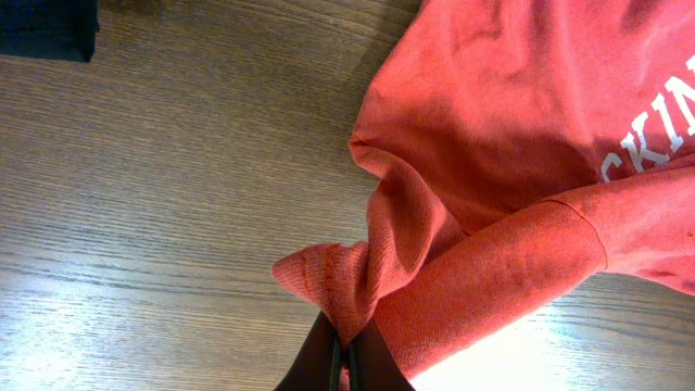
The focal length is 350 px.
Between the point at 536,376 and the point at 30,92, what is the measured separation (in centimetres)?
36.8

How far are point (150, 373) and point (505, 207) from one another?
0.251m

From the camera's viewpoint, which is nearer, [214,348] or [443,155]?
[443,155]

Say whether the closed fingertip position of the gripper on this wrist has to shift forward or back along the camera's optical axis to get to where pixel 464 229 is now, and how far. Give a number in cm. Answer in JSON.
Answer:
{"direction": "forward", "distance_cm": 11.1}

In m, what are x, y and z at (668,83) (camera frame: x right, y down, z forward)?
(0.186, -0.066, 0.204)

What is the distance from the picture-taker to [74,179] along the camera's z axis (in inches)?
7.41

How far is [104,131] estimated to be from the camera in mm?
183

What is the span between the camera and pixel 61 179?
0.615 feet

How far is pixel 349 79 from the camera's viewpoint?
0.618 feet

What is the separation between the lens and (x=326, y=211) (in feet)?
0.686

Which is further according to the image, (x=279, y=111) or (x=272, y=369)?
(x=272, y=369)

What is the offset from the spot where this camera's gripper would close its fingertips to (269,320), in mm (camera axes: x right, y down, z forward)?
(-51, 47, 132)

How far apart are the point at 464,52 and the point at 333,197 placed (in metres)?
0.106

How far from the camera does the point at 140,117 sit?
183mm

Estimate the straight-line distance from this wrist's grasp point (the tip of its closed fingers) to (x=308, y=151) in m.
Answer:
0.120

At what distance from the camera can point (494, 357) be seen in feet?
0.843

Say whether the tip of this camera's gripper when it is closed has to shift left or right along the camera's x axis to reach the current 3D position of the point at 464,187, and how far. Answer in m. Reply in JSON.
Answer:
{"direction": "right", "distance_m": 0.068}

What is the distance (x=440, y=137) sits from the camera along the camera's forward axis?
0.651ft

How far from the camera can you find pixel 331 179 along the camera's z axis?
0.668ft

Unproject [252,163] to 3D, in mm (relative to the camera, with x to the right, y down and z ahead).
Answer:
(-54, -18, 196)

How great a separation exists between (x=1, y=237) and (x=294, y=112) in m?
0.176

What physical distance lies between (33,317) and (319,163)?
196mm

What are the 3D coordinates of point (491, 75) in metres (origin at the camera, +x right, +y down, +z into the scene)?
(0.077, -0.066, 0.191)

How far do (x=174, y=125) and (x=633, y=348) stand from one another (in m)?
0.358

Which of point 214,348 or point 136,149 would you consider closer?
point 136,149
